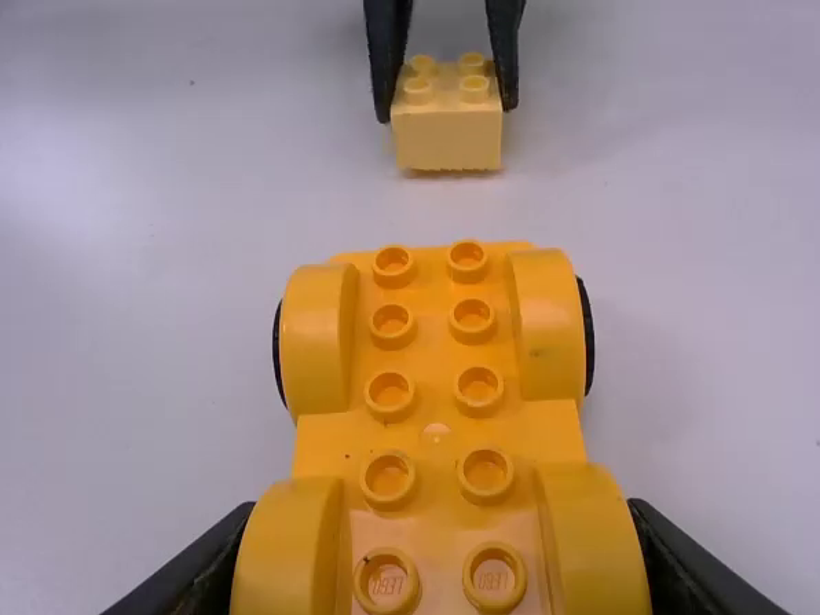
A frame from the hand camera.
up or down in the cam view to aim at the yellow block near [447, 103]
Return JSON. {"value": "up"}
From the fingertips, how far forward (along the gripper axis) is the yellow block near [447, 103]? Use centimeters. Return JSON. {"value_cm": 10.8}
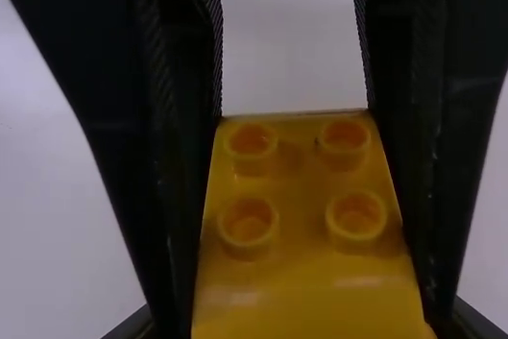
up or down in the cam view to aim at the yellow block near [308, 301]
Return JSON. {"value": "up"}
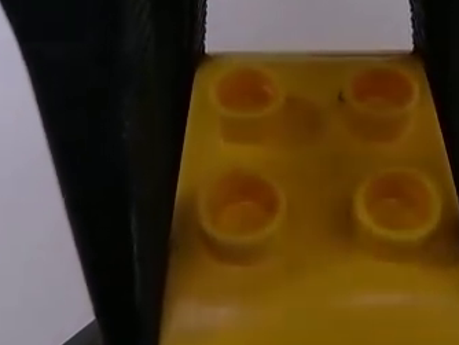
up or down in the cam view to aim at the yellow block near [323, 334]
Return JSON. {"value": "up"}
